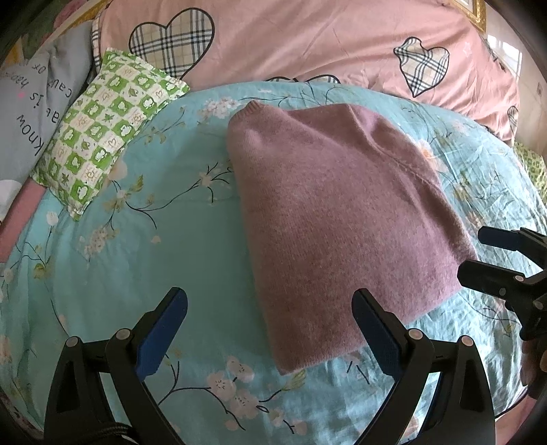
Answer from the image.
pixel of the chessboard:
Not in this picture
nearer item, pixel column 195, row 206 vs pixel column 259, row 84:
Pixel column 195, row 206
